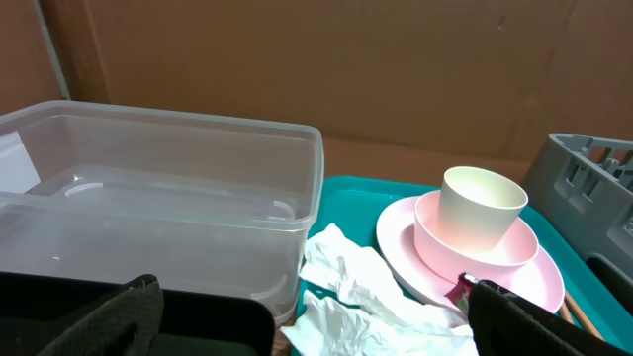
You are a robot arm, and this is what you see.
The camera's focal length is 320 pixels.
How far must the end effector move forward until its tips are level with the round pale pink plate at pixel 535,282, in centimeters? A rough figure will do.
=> 17 cm.
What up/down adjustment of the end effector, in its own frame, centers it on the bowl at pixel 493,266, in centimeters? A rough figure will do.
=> 12 cm down.
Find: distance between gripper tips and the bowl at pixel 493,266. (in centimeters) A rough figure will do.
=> 24 cm.
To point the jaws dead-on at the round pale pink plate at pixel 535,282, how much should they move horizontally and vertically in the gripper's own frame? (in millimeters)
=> 220 mm to the right and 162 mm down.
